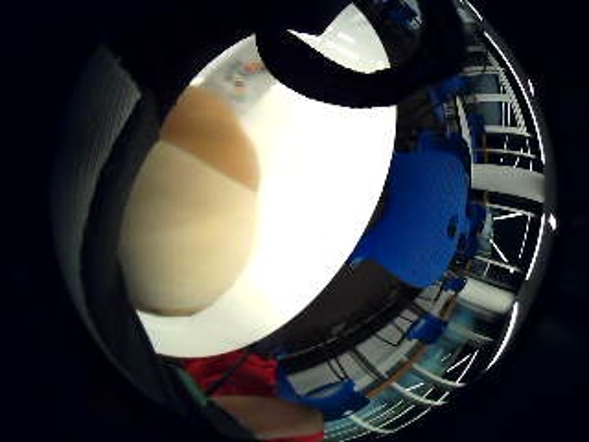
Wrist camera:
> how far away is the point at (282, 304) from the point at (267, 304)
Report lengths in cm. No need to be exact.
Approx. 2 cm
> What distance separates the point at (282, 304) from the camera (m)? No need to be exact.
Approx. 0.14 m
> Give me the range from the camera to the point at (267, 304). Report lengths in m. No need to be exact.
Approx. 0.13 m
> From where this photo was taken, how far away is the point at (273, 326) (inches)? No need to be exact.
Approx. 6 in
